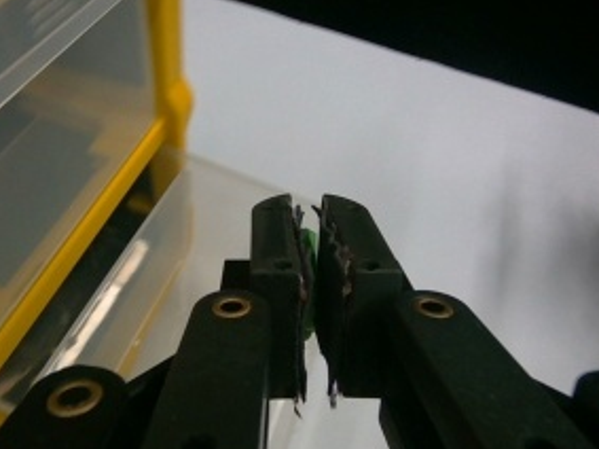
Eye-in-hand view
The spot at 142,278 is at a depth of 0.204 m.
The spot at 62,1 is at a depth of 0.097 m.
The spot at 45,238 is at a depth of 0.138 m.
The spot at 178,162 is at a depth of 0.199 m.
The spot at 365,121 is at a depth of 0.398 m.
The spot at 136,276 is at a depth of 0.192 m.
